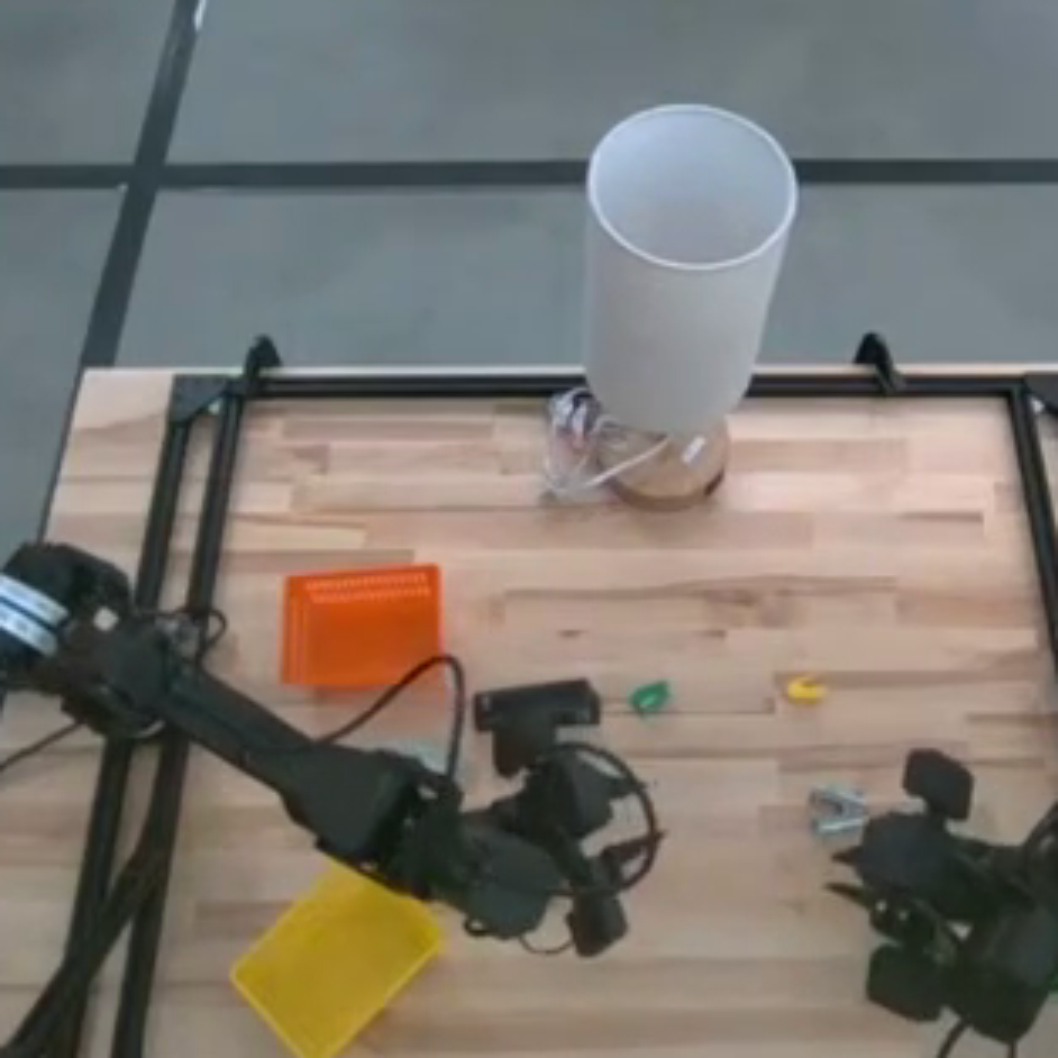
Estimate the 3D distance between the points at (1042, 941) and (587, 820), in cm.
29.3
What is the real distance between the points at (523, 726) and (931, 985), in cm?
34.5
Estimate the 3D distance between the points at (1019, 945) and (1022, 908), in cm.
3.5
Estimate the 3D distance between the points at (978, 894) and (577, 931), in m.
0.277
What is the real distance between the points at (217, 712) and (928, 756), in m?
0.510
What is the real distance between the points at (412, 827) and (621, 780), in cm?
19.6
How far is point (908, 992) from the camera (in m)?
0.740
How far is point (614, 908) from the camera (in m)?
0.748
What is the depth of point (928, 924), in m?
0.775
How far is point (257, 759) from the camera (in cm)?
68.4
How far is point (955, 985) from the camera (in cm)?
66.6
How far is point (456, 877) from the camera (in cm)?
65.7
